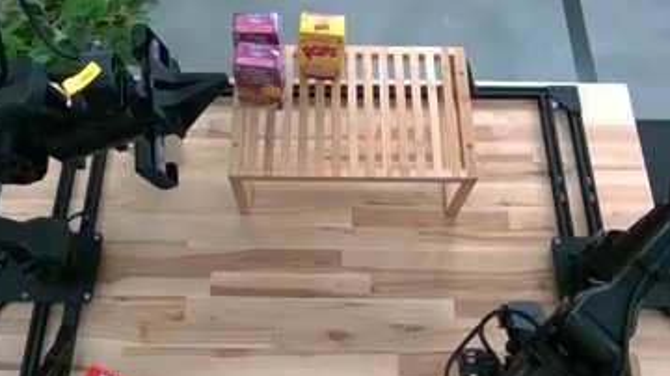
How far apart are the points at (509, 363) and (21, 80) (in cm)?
66.1
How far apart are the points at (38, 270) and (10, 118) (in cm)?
43.7
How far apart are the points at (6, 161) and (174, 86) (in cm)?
18.9
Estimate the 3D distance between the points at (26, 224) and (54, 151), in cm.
32.9
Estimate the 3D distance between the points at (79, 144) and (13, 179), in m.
0.094
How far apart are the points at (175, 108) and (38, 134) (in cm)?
13.6
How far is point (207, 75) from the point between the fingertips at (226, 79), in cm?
1.9
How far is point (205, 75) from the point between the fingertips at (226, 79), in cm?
2.1
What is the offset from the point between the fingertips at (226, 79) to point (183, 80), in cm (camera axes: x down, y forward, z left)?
0.2, 0.0, 4.4
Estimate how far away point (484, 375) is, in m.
0.759
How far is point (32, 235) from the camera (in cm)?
89.5
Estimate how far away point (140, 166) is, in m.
0.558
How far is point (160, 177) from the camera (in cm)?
57.4
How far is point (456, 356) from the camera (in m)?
0.784
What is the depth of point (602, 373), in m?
0.619
